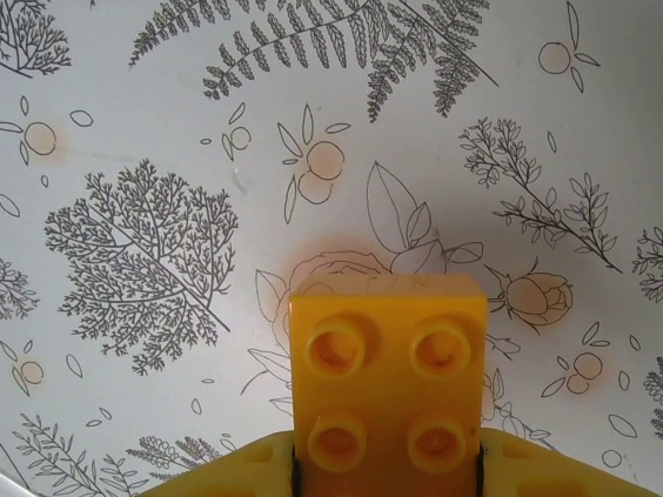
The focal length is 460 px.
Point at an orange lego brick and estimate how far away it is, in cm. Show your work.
Location: (388, 347)
Edge pixels: (294, 418), (480, 418)
Size in pixels = 480 - 294 = 186 px
True size: about 3.3 cm
Distance = focal length * true size / size in pixels = 460 * 3.3 / 186 = 8.2 cm
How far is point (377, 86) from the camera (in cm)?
12.3
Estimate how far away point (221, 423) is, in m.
0.145
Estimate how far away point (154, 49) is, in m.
0.124
